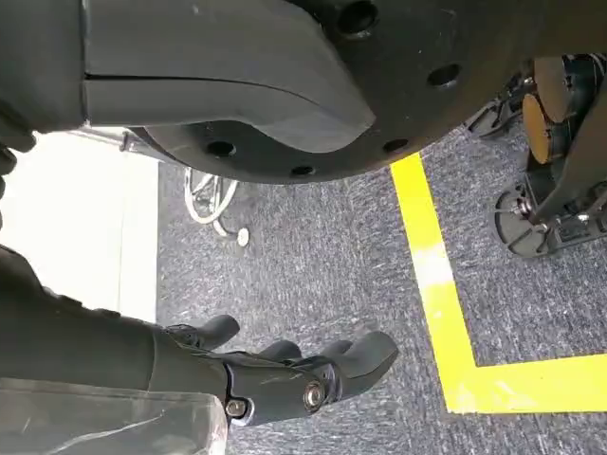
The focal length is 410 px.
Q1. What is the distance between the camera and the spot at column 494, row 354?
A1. Somewhere near 27.5 cm.

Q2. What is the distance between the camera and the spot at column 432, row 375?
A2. Somewhere near 30.4 cm.

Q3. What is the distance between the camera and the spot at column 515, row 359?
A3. Somewhere near 26.5 cm.

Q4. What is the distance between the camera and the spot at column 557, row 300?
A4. Somewhere near 25.4 cm.

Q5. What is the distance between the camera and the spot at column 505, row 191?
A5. Somewhere near 28.4 cm.

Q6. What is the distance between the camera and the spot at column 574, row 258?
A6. Somewhere near 25.2 cm.

